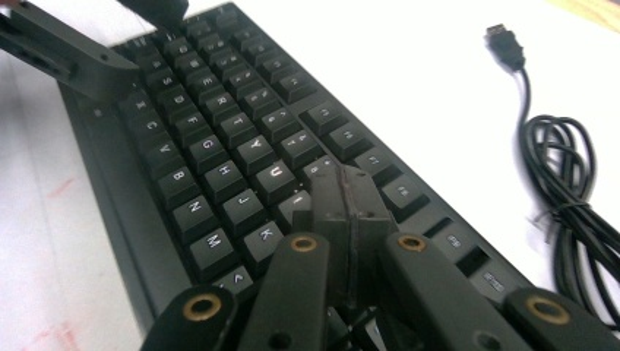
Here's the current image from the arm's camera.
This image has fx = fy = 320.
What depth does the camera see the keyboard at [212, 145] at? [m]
approximately 0.154 metres

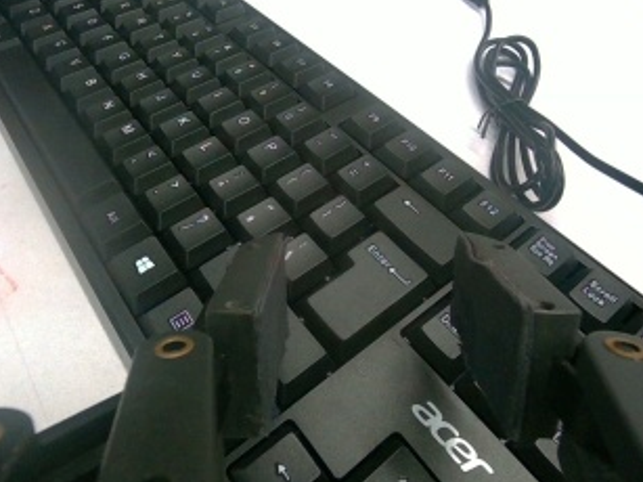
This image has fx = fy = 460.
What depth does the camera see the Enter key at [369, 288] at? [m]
approximately 0.132 metres

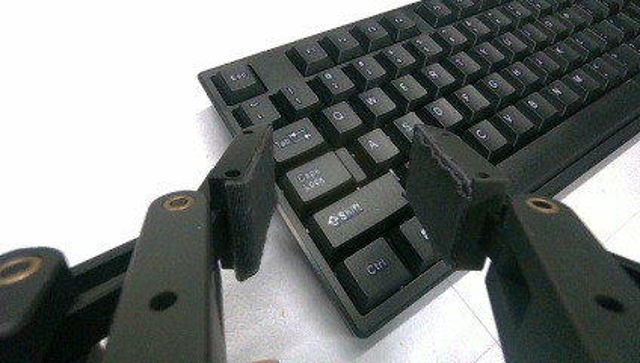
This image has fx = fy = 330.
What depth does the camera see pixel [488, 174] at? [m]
approximately 0.071 metres

